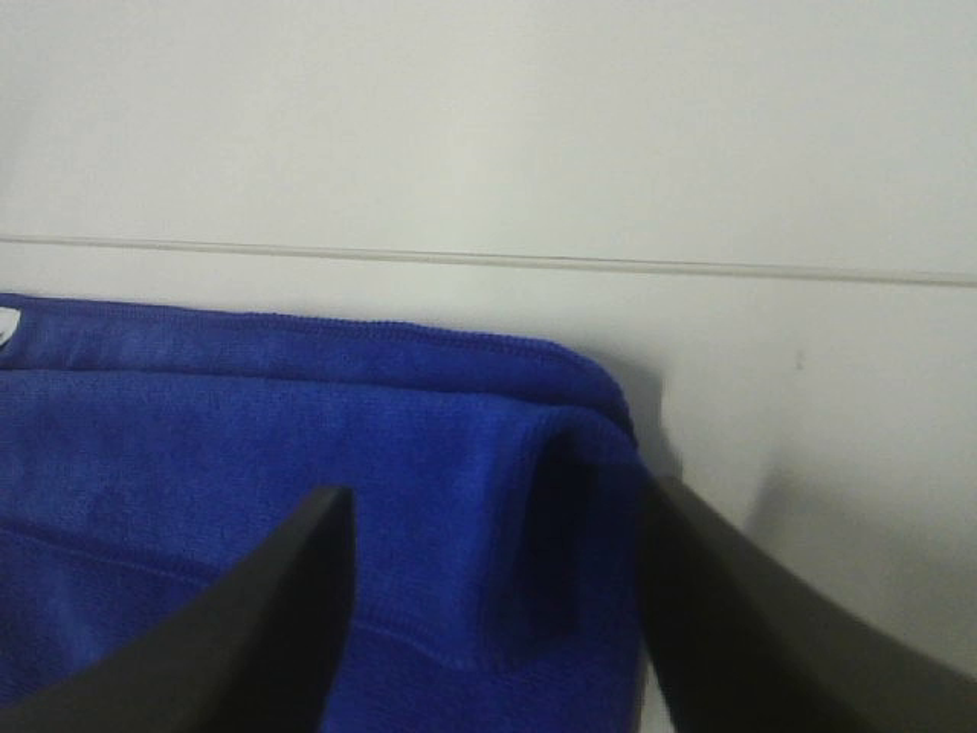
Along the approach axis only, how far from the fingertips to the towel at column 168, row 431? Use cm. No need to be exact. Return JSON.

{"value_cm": 8}

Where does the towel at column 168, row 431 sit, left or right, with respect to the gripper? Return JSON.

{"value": "left"}

